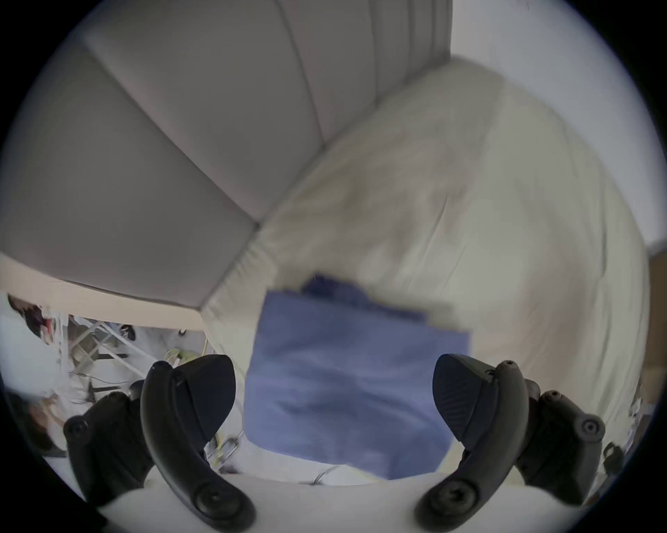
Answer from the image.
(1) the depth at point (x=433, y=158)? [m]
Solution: Roughly 0.247 m.
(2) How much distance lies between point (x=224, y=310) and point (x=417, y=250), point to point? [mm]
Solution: Roughly 273 mm.
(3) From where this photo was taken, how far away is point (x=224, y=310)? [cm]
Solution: Roughly 25.4 cm.
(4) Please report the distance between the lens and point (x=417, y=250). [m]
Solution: Roughly 0.224 m.
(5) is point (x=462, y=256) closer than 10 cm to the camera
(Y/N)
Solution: N.
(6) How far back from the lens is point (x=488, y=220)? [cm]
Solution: Roughly 21.2 cm.
